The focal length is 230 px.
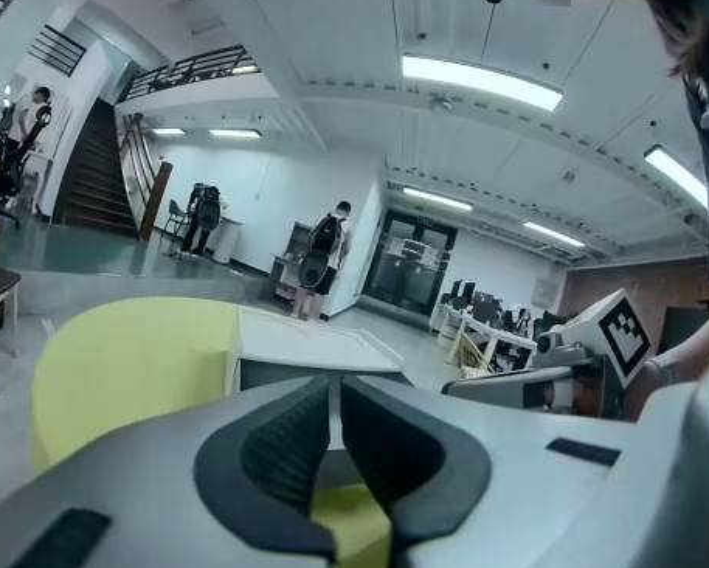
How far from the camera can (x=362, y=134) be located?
3.157m

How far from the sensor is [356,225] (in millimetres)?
3489

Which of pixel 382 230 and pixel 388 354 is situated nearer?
pixel 388 354

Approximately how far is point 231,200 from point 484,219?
4.982m

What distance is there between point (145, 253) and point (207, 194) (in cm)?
120.6

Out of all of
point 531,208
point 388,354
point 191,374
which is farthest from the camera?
point 531,208

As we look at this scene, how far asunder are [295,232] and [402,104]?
230.2cm

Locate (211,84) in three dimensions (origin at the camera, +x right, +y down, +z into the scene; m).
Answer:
(-2.198, -3.123, 2.530)

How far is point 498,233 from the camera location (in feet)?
15.671

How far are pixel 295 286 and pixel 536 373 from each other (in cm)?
356.5

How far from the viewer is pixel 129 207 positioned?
2.671 metres

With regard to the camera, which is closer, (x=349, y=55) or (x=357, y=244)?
(x=349, y=55)

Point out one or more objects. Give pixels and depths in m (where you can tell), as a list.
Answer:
- box (301, 357): 0.283 m
- distance (329, 247)

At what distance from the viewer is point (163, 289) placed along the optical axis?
5.792ft

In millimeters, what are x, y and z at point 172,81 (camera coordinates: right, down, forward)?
(-3618, -4076, 2913)

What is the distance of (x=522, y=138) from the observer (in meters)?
1.911

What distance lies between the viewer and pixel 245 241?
378.8 centimetres

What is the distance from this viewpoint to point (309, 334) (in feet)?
1.216
